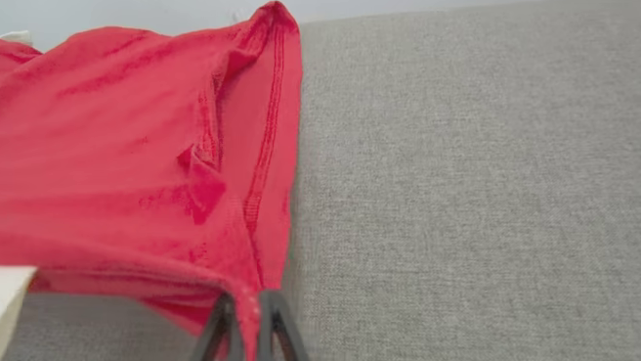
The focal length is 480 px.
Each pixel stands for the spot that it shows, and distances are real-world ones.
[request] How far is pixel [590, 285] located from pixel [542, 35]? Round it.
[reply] 20 centimetres
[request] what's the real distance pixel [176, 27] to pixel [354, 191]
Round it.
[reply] 52 centimetres
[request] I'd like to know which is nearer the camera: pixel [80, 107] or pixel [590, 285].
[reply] pixel [590, 285]
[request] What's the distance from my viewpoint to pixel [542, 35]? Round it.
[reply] 32 centimetres
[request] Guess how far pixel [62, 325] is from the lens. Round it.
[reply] 17 centimetres
